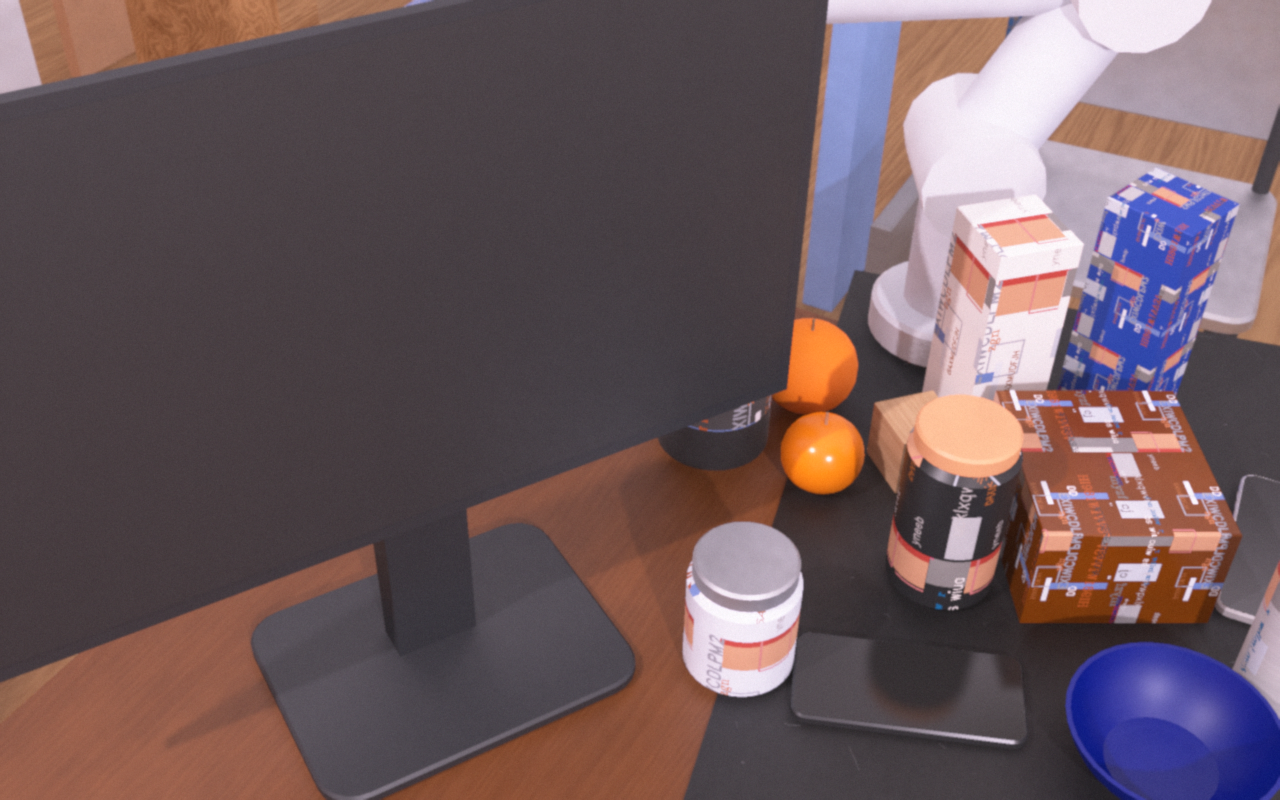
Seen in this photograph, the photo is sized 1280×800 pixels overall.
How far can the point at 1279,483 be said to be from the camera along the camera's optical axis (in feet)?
3.569

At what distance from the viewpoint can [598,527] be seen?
1053 mm

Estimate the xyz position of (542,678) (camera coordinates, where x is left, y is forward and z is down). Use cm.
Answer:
(6.3, 93.0, 18.1)

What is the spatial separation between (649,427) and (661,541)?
14.6cm

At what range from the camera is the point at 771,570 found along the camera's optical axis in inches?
34.95

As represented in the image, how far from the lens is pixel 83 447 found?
28.06 inches

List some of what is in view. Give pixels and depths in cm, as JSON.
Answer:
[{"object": "jar", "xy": [742, 609], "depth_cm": 87.7}, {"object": "monitor", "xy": [385, 338], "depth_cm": 77.2}]

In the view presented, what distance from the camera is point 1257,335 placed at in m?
2.819

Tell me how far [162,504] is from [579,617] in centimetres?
31.4

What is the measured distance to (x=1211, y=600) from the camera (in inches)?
38.32

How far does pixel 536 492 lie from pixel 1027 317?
383 mm

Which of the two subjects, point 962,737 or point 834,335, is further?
point 834,335

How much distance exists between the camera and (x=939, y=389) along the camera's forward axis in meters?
1.118

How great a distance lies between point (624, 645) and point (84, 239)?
454 mm

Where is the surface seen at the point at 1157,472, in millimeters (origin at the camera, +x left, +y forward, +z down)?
(-354, 979, 50)

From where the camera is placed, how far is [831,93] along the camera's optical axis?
2.569 m

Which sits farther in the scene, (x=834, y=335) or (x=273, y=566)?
(x=834, y=335)

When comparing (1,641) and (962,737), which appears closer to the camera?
(1,641)
